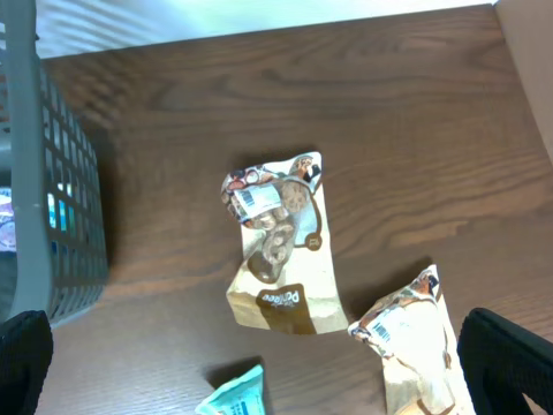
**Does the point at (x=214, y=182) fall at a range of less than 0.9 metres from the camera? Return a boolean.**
true

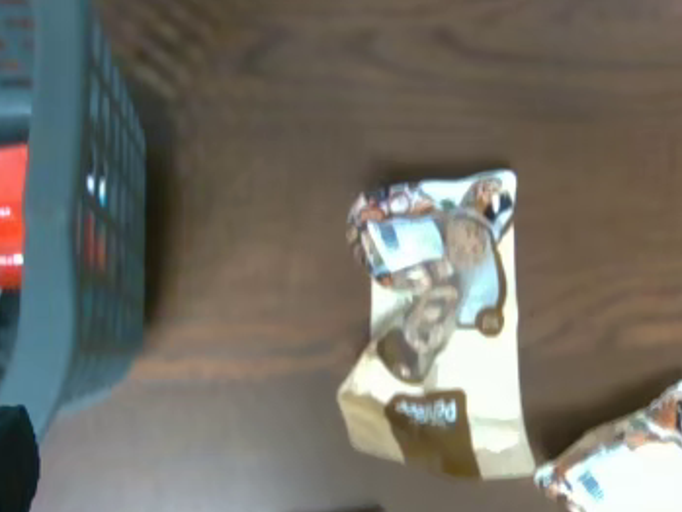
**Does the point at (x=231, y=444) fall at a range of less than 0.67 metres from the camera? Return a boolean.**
true

